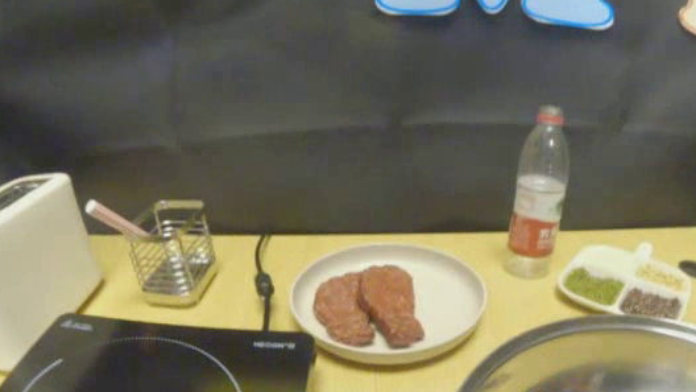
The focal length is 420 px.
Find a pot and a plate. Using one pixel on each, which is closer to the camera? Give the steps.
Pot: pixel (672, 368), depth ≈ 29.2 cm
Plate: pixel (450, 296), depth ≈ 47.8 cm
Depths: 29.2 < 47.8
Answer: pot
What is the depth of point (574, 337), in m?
0.306
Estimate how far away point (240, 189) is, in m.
0.598
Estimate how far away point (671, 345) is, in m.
0.295
